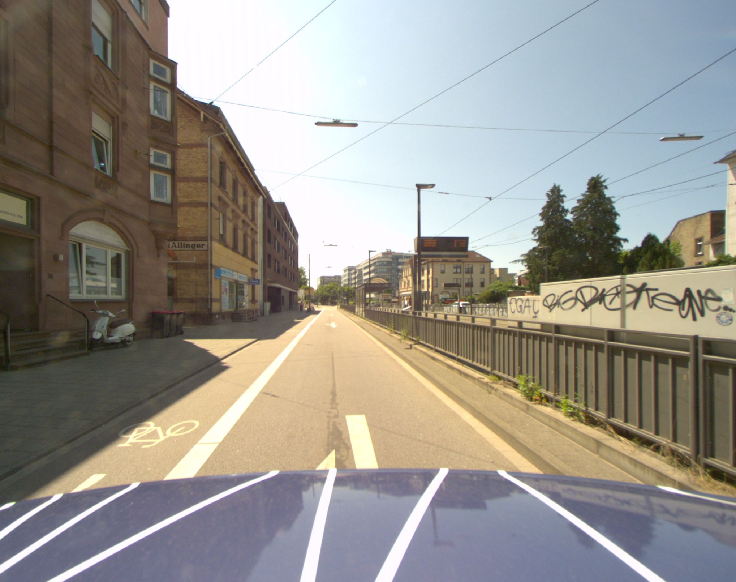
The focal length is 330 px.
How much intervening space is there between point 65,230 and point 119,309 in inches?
131

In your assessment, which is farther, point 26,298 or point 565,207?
point 565,207

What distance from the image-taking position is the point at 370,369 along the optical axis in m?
7.84

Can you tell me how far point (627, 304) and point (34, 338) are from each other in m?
11.1

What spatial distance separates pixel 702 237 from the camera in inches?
1799

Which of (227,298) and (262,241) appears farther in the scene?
(262,241)

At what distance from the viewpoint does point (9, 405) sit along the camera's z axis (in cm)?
439

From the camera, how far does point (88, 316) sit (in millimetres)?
9020

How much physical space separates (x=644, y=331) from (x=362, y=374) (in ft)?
17.2

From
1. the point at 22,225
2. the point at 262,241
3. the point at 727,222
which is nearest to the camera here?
the point at 22,225

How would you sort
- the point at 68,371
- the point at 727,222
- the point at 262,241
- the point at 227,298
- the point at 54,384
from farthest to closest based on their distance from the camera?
1. the point at 262,241
2. the point at 727,222
3. the point at 227,298
4. the point at 68,371
5. the point at 54,384

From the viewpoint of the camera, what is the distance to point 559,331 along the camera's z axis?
12.7 feet

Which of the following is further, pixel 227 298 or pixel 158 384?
pixel 227 298

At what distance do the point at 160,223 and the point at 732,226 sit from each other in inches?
1270

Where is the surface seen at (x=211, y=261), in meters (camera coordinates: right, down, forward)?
(-9.74, -1.82, 19.40)

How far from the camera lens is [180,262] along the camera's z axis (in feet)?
62.6

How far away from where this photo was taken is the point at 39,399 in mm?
4737

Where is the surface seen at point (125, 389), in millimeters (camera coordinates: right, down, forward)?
(-4568, 1840, 5621)

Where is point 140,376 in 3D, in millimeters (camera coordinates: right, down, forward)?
(-5004, 1850, 6585)

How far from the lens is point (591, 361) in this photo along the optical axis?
3.35 metres

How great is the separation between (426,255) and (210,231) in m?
14.7

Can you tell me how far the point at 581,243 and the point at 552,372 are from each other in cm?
4672

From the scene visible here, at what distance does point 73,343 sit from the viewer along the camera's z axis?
8095 mm
